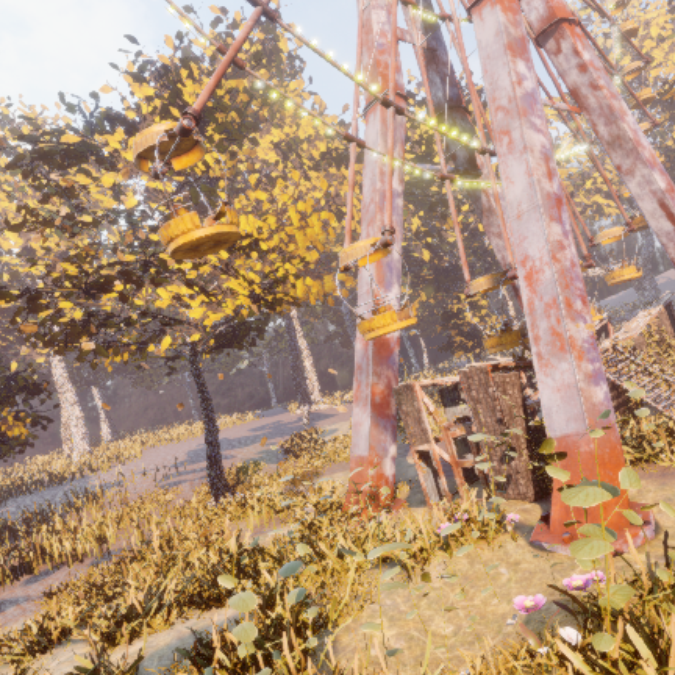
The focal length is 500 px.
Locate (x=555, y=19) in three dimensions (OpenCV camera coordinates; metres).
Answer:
(8.22, -11.95, 17.73)

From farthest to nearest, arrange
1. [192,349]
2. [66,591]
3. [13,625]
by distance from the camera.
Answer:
[192,349], [66,591], [13,625]

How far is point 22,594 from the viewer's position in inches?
740

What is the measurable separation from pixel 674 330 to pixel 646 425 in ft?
38.5

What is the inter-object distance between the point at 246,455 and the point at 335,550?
22.1 meters

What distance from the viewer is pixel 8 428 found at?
2337cm

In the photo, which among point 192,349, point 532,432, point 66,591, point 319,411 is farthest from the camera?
point 319,411

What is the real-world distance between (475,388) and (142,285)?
44.3 ft

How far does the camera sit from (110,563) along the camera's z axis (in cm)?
1960

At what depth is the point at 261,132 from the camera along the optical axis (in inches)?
1959

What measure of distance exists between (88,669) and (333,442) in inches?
852

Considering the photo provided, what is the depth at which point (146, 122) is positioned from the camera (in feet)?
68.5

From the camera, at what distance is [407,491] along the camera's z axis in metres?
18.2

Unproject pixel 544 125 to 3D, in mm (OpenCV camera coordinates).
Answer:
(5919, -6030, 13515)

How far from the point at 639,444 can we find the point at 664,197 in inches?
425

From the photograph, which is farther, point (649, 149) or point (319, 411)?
point (319, 411)

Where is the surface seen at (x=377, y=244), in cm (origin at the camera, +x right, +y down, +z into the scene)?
(115, -255, 1356)

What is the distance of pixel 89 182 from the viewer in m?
21.5

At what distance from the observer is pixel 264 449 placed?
34.2 metres

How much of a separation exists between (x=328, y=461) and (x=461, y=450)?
987 centimetres

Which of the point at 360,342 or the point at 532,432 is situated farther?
the point at 360,342

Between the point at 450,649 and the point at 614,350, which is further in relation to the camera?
the point at 614,350

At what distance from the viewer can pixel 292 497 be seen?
20165 millimetres
